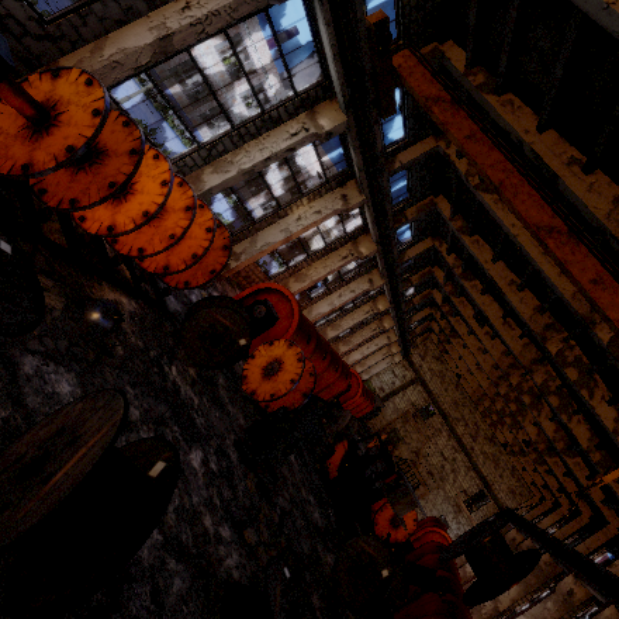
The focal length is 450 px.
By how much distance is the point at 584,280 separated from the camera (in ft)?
29.1

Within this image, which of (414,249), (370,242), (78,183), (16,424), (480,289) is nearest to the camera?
(16,424)

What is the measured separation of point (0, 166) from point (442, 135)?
1483 centimetres

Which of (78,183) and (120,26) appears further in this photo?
(120,26)

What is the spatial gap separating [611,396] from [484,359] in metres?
14.4

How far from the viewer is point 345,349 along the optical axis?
34.0 meters

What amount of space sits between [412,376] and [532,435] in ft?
55.9

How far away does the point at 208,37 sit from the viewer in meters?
10.2

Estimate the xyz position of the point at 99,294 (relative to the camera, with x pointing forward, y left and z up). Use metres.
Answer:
(8.33, 3.60, 0.30)

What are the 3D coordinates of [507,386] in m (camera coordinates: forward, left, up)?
(30.38, -13.78, -5.29)

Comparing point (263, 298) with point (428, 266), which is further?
point (428, 266)

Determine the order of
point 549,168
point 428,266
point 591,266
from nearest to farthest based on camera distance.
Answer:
point 591,266 → point 549,168 → point 428,266

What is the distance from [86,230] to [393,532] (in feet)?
57.8

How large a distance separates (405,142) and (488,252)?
6.67 meters

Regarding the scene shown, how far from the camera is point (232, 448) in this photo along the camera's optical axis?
10.3m

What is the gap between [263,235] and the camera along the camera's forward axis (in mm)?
17436

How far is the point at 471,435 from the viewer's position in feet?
140

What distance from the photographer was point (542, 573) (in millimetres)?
23274

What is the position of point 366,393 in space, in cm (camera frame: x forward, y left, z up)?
(3369, -435, -610)

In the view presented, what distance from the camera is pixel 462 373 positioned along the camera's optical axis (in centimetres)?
4402

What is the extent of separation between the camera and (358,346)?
1489 inches

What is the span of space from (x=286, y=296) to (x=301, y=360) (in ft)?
11.8

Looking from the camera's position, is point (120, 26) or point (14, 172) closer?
point (14, 172)
